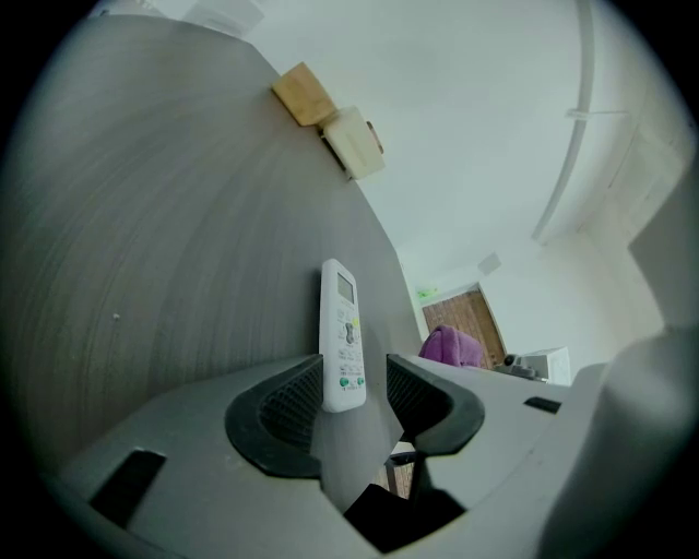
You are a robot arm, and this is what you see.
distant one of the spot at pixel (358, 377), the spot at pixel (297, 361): spot at pixel (358, 377)
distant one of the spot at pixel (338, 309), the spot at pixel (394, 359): spot at pixel (338, 309)
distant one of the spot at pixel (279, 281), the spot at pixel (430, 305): spot at pixel (430, 305)
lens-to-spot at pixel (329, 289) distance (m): 0.134
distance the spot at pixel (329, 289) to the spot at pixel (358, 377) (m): 0.081
